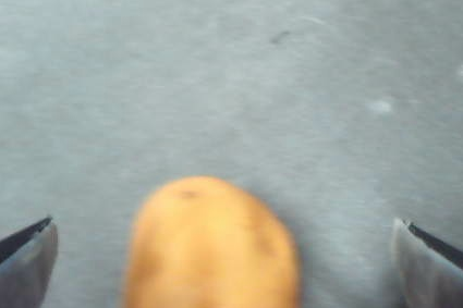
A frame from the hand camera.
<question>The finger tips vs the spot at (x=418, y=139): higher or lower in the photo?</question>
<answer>lower</answer>
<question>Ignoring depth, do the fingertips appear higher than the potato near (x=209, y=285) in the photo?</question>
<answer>yes</answer>
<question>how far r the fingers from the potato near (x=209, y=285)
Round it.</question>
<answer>about 3 cm</answer>
